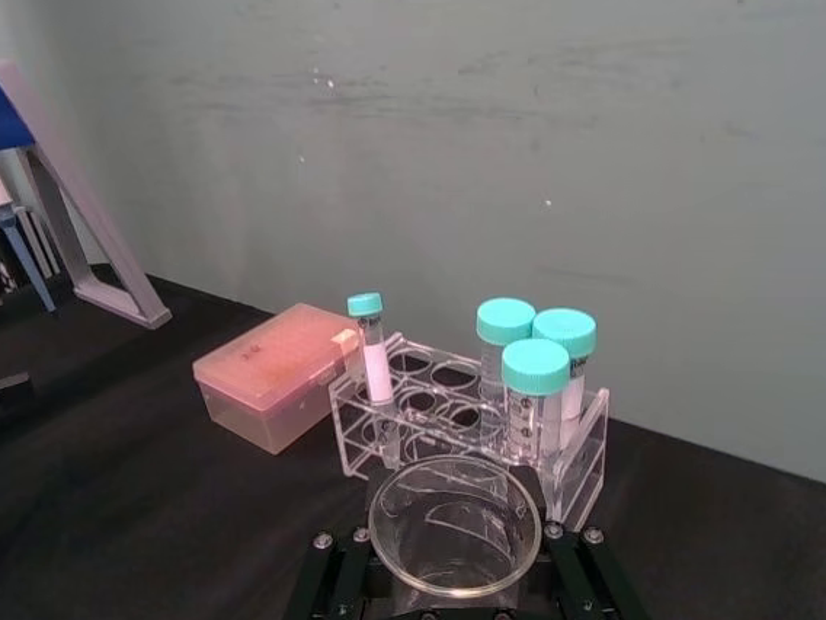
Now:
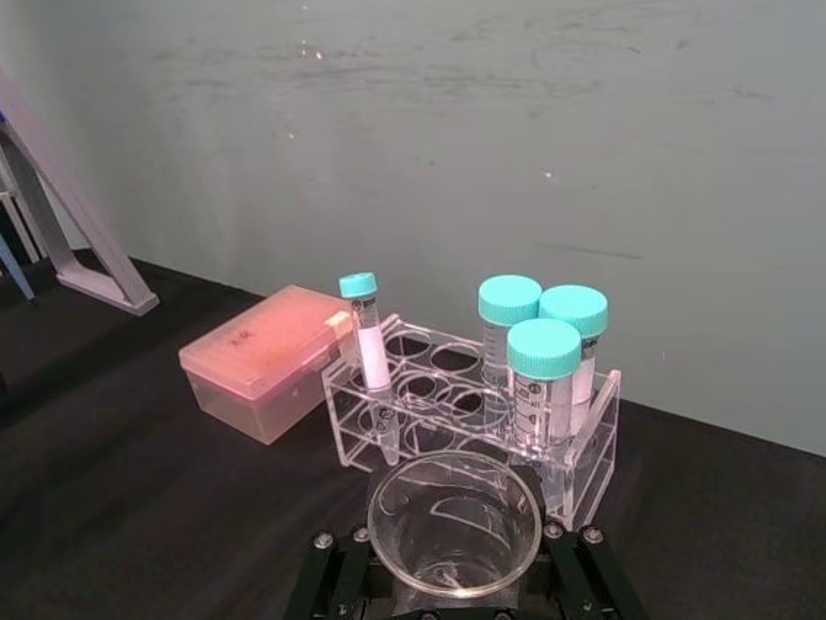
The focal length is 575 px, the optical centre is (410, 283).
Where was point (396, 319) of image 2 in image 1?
[399, 337]
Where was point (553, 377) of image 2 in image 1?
[544, 393]
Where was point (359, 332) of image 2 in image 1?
[365, 349]
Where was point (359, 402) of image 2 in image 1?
[363, 414]
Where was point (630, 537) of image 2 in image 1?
[616, 548]
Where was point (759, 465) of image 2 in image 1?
[741, 482]
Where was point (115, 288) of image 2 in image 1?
[130, 303]
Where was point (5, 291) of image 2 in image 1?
[25, 303]
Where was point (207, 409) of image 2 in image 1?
[217, 420]
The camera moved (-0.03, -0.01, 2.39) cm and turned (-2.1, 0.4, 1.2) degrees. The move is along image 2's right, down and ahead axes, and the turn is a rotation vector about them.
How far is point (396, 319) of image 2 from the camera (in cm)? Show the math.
Same point in image 1: (399, 337)
Lens distortion: small
Corrected for the turn = (399, 337) rotated by (2.1, -0.4, -1.2) degrees = (396, 316)
Disparity in y = 316 - 319 = -3 px, too small to triangulate
Depth by eye: about 38.5 cm
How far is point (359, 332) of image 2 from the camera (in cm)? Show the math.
Same point in image 1: (365, 349)
Lens distortion: small
Corrected for the turn = (365, 349) rotated by (2.1, -0.4, -1.2) degrees = (362, 329)
Disparity in x = 362 - 359 = 3 px, too small to triangulate
Depth by eye: about 33.8 cm
